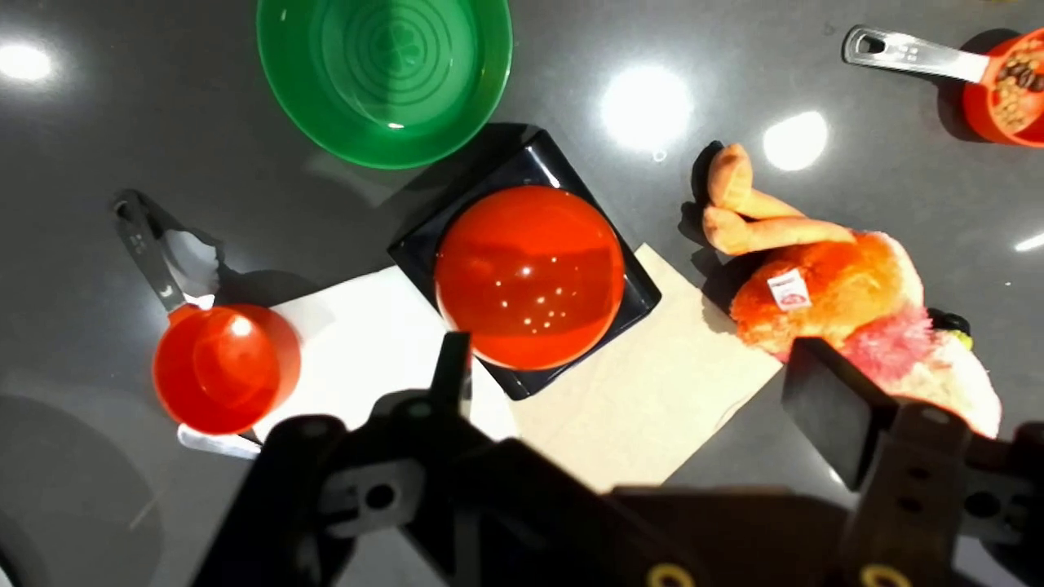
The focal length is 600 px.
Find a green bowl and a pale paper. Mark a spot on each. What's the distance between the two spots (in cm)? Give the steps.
Green bowl: pixel (386, 78), depth ≈ 33.0 cm
Pale paper: pixel (603, 417), depth ≈ 40.8 cm
Difference across the image ≈ 24.1 cm
Depth difference = 40.8 - 33.0 = 7.8 cm
Straight-line distance = sqrt(difference across the image^2 + depth difference^2) = sqrt(24.1^2 + 7.8^2) = 25.3 cm
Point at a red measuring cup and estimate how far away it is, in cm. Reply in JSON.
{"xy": [229, 366], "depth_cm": 36.9}
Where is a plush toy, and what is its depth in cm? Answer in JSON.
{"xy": [832, 281], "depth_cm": 31.6}
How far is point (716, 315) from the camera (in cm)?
38.9
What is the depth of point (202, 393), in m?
0.361
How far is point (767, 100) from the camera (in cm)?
34.9
